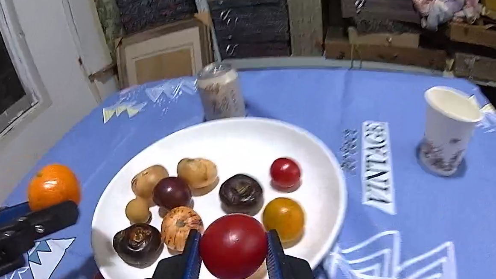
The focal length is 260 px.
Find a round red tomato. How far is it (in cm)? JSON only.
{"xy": [234, 251], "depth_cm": 10.6}
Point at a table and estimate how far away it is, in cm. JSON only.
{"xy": [446, 264], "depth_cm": 16.2}
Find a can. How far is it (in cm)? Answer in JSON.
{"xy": [222, 93], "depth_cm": 36.2}
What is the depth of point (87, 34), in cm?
122.9
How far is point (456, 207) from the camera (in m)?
0.199
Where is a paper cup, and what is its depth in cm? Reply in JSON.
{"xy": [446, 132], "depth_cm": 20.1}
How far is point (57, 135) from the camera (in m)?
1.207
